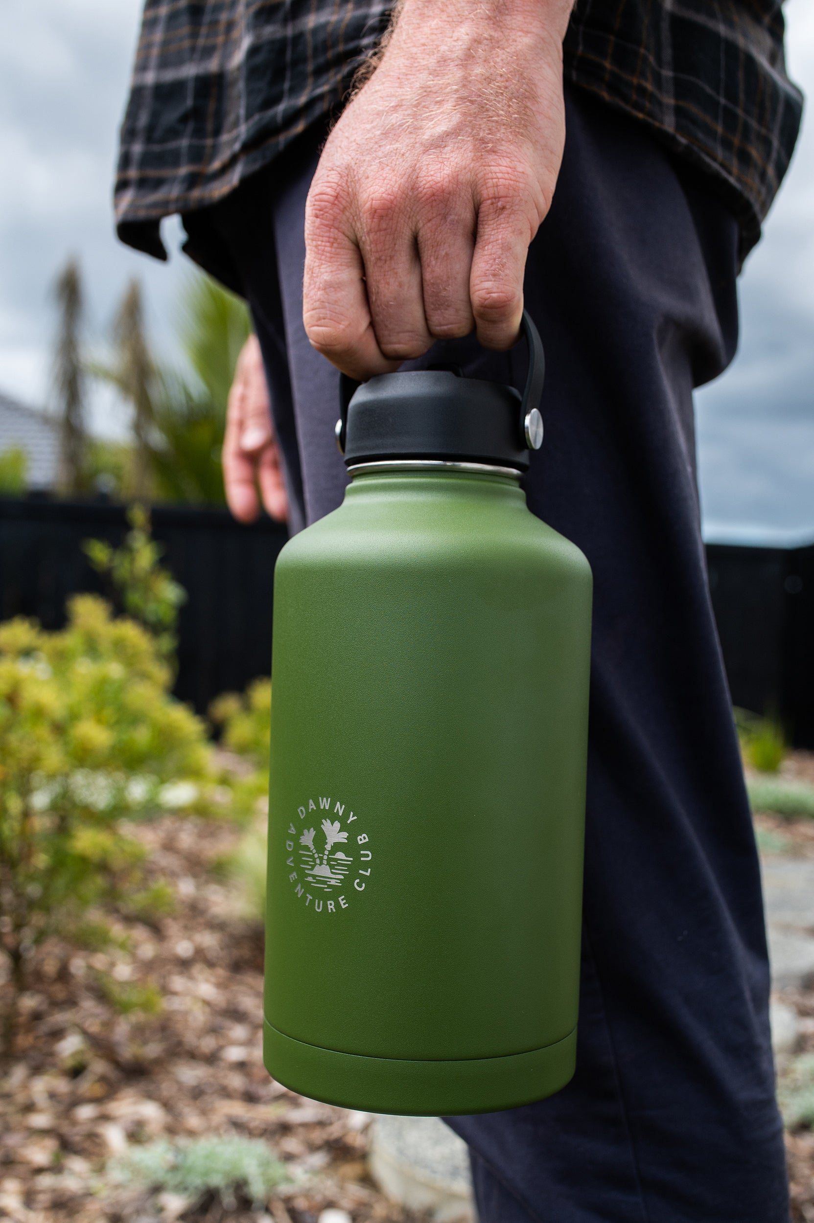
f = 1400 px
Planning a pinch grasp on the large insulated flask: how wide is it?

The breadth of the large insulated flask is about 4.6 in.

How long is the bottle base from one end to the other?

The longest side of the bottle base is approximately 4.4 in.

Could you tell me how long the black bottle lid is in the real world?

At full length, the black bottle lid measures close to 3.1 in.

